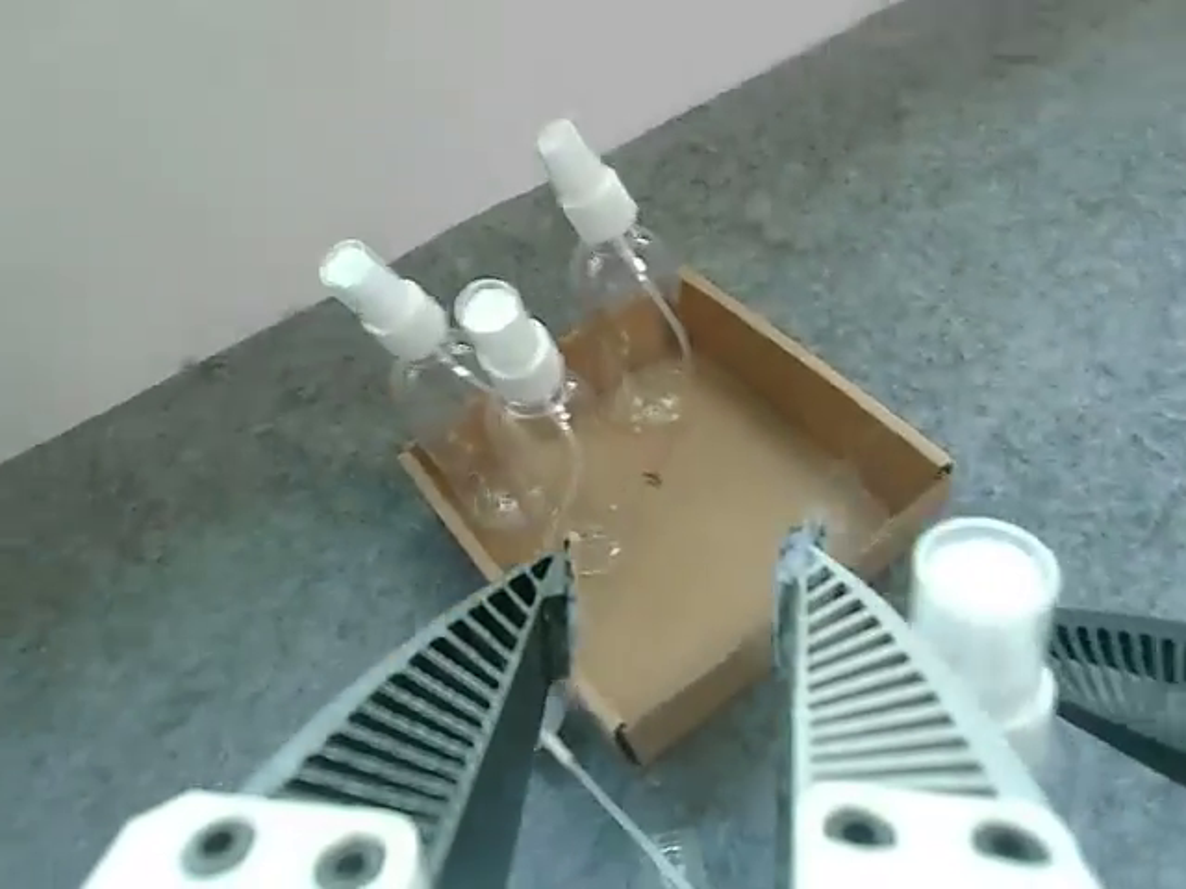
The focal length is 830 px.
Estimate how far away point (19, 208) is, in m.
0.381
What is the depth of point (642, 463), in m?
0.367
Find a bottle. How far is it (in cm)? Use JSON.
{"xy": [623, 269], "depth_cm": 31.1}
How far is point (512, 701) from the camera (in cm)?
10.5
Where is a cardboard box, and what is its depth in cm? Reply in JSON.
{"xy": [784, 443], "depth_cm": 35.7}
